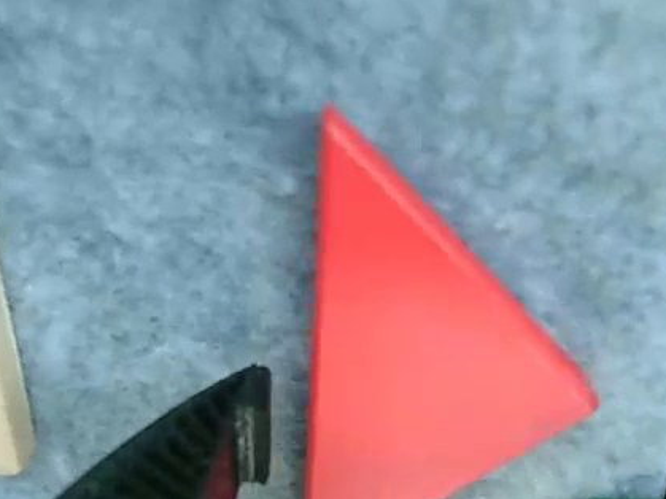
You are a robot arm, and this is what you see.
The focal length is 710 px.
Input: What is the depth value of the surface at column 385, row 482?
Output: ~12 cm.
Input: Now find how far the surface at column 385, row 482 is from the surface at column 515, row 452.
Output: ~2 cm.
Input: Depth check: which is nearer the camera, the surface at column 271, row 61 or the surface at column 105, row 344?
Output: The surface at column 271, row 61.
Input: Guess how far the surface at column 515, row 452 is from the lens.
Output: ~12 cm.
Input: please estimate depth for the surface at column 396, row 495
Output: ~12 cm.
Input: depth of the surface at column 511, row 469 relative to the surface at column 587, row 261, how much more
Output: ~2 cm.
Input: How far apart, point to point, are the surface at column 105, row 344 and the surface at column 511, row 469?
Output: ~8 cm.
